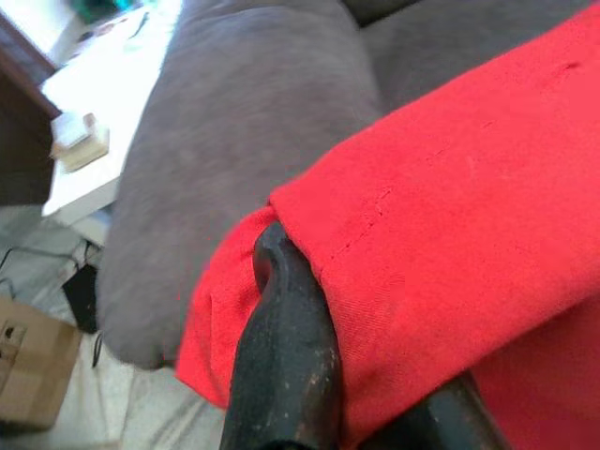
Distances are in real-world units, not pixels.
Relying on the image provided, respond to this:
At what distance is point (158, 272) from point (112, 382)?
2.474 ft

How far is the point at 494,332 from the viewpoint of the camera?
5.2 cm

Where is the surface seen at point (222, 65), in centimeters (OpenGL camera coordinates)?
(-8.1, 16.2, -38.6)

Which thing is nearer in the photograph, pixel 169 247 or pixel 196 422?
pixel 169 247

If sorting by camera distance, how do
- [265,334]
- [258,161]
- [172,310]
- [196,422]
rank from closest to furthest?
[265,334]
[172,310]
[258,161]
[196,422]

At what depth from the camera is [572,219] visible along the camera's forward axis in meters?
0.05

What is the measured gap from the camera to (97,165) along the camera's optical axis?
0.76 meters

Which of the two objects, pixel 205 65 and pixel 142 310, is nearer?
pixel 142 310

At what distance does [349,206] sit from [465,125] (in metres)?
0.03

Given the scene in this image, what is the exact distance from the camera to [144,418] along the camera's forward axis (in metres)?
0.79

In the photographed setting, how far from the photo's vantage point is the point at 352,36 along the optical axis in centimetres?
46.5

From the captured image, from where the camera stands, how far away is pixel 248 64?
14.72 inches

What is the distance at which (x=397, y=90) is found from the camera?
0.48 m

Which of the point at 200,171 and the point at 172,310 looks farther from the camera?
the point at 200,171

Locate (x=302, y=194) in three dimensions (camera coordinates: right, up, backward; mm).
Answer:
(0, 7, -87)

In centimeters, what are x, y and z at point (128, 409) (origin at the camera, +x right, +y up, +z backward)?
(-37.3, -39.7, -81.2)

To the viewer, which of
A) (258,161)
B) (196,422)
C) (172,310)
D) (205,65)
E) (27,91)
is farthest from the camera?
(27,91)

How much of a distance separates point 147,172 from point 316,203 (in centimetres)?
28.8

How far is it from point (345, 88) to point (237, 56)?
121 millimetres

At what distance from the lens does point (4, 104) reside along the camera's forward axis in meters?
0.95

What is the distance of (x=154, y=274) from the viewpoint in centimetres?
27.0

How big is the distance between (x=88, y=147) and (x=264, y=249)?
81.5 cm

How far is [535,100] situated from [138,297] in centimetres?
26.6
